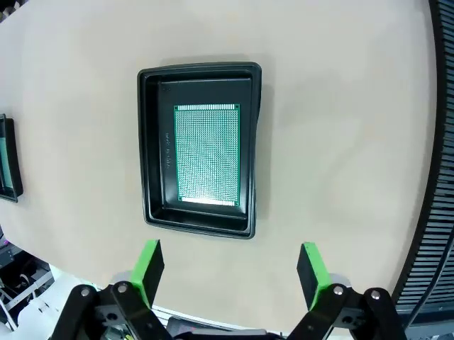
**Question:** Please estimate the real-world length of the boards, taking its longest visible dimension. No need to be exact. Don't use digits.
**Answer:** one hundred nineteen millimetres

